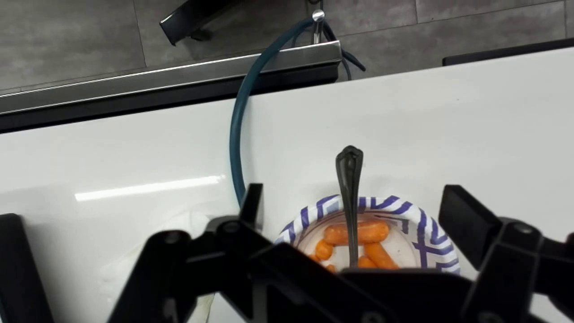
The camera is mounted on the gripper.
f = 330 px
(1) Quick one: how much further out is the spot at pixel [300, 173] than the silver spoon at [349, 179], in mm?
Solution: 60 mm
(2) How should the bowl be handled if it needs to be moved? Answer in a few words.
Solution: Gently, keeping it level
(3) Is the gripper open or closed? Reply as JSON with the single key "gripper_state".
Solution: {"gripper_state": "open"}
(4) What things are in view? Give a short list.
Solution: Patterned bowl, orange pieces of food, metal utensil, blue-green cable, white table, gripper
